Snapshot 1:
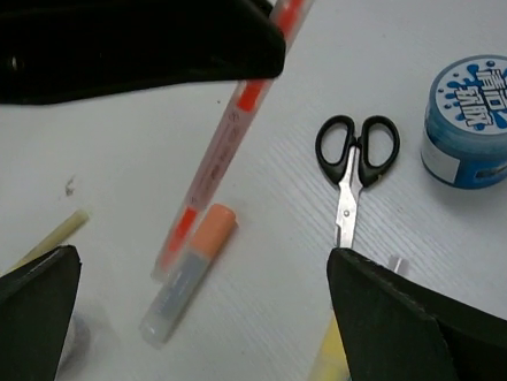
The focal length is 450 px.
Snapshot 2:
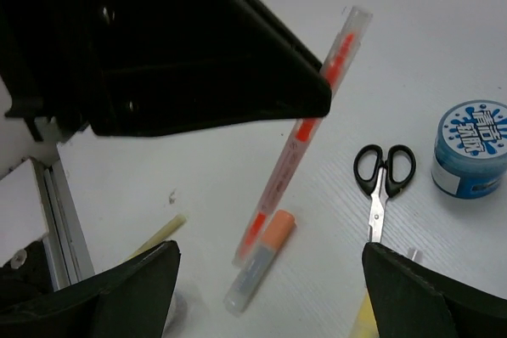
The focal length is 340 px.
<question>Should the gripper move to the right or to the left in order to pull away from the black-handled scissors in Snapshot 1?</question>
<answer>left</answer>
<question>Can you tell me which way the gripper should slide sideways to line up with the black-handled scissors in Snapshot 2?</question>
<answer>right</answer>
